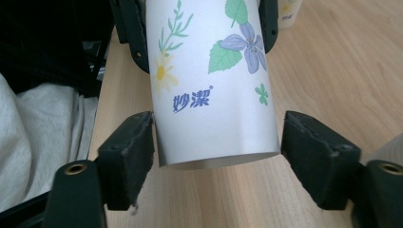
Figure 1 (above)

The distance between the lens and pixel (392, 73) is 0.24 m.
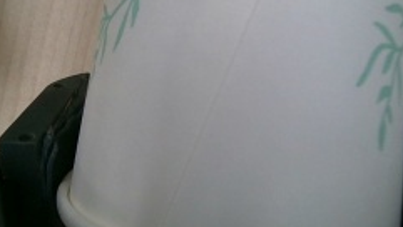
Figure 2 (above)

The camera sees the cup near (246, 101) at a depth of 0.06 m.
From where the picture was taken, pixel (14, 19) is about 0.16 m away.
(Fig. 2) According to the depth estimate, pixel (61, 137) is 0.07 m from the camera.
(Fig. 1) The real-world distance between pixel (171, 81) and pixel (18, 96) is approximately 0.27 m.
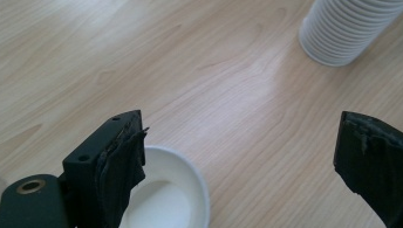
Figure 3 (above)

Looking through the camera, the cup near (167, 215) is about 0.21 m away.
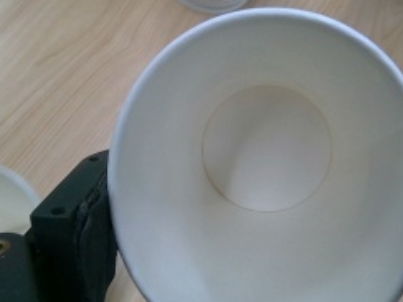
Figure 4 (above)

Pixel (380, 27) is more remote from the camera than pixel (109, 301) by 0.10 m.
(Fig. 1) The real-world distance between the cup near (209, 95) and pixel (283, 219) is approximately 0.15 m.
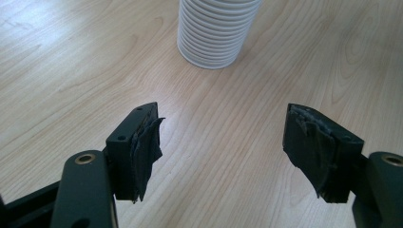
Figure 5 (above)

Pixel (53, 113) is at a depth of 0.18 m.
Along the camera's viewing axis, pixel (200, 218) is 0.16 m out.
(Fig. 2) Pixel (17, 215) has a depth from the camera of 0.07 m.
